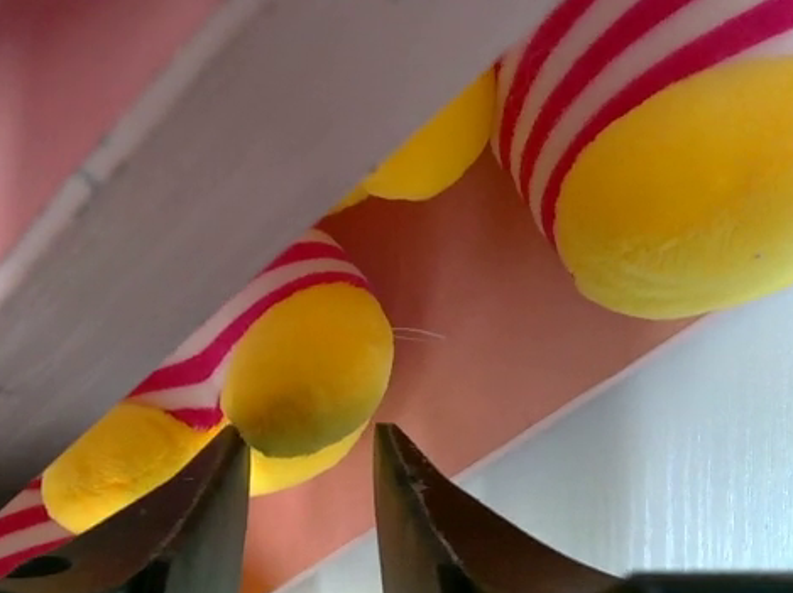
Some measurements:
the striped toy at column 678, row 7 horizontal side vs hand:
Right.
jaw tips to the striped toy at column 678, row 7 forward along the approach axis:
0.9 in.
